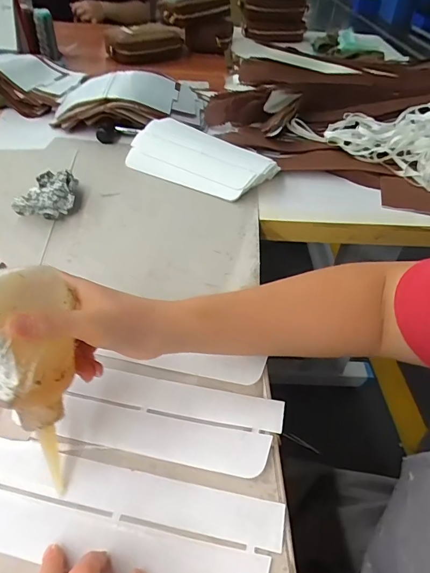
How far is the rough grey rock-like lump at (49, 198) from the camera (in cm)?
53.9
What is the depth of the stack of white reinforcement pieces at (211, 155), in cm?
63.1
